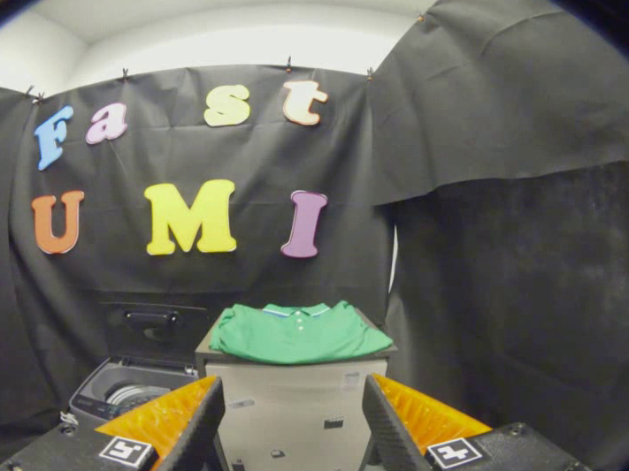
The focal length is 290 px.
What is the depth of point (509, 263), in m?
0.49
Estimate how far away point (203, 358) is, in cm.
46.5
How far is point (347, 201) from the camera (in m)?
1.06
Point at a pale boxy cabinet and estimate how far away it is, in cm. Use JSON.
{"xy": [297, 442], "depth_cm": 54.0}
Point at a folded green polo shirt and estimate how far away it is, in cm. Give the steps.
Pixel: (297, 333)
Endpoints: (208, 336), (382, 330)
Apparent span = sqrt((382 - 208)^2 + (336 - 330)^2) = 174 px
Physical span: about 33.2 cm
Depth = focal length * physical span / apparent span = 290 * 33.2 / 174 = 55.3 cm
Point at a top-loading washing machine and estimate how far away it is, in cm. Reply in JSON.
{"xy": [124, 393], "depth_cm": 66.2}
